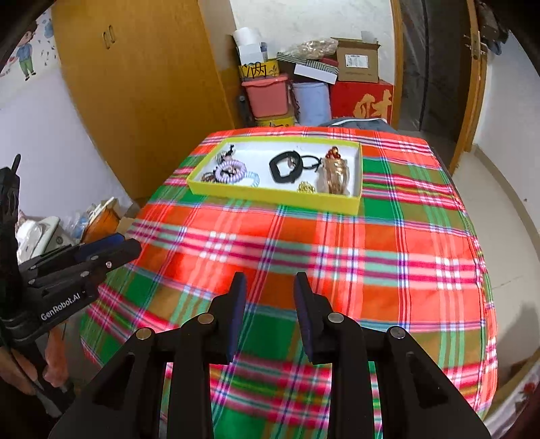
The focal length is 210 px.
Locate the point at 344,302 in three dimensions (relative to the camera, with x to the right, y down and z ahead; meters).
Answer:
(0.078, 0.078, 0.196)

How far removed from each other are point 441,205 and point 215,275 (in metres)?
0.353

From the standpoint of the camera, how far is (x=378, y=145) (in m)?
0.370

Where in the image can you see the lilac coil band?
(229, 174)

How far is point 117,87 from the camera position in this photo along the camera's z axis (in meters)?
0.566

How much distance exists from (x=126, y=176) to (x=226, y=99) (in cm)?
76.4

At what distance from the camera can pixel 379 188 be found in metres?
0.291

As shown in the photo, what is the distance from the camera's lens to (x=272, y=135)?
1.475 feet

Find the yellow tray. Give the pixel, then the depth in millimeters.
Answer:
(273, 198), 293 millimeters

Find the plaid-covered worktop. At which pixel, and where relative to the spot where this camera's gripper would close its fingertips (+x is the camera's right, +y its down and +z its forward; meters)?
(337, 253), offset (0.080, -0.005, 0.105)

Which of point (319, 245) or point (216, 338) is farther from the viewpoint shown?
point (319, 245)

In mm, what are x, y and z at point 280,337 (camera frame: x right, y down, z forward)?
(12, 109, 184)

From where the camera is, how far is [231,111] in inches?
29.30

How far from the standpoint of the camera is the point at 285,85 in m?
0.854

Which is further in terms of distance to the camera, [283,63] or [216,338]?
[283,63]

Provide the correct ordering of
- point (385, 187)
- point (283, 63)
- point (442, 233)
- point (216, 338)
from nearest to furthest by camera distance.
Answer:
point (216, 338) < point (442, 233) < point (385, 187) < point (283, 63)

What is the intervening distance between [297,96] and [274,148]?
0.747 metres

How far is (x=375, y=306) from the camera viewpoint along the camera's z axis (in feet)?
0.608

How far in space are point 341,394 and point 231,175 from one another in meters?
0.360

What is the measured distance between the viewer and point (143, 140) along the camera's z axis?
2.650 feet
